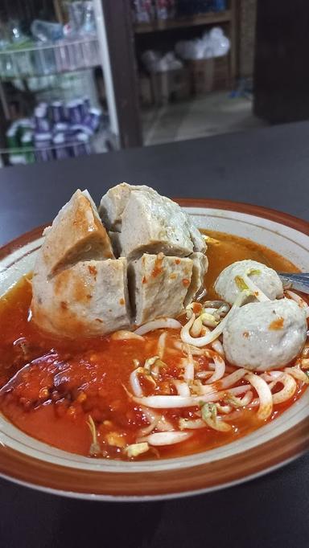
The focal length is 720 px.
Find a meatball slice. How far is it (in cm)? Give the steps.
Pixel: (149, 222)
Opposite edges: (101, 200), (205, 250)
Size in pixels = √((205 − 101)² + (250 − 200)²) = 115 px
Real size ≈ 5.6 cm
Depth = focal length × real size / size in pixels = 720 × 5.6 / 115 = 35.1 cm
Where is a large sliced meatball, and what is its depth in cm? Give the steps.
Pixel: (80, 276)
Opposite edges: (76, 190), (83, 335)
Size in pixels = √((83 − 76)² + (335 − 190)²) = 145 px
Real size ≈ 6.8 cm
Depth = focal length × real size / size in pixels = 720 × 6.8 / 145 = 33.8 cm
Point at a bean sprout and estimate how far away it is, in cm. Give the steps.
Pixel: (216, 329)
Opposite edges: (183, 341), (250, 293)
Size in pixels = √((250 − 183)² + (341 − 293)²) = 82 px
Real size ≈ 3.8 cm
Depth = focal length × real size / size in pixels = 720 × 3.8 / 82 = 33.4 cm
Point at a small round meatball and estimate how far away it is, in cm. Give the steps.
Pixel: (265, 334)
Opposite edges: (224, 350), (306, 318)
Size in pixels = √((306 − 224)² + (350 − 318)²) = 88 px
Real size ≈ 3.7 cm
Depth = focal length × real size / size in pixels = 720 × 3.7 / 88 = 30.3 cm
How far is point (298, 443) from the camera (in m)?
0.262
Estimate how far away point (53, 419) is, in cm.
30.1
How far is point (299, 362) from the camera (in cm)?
31.2
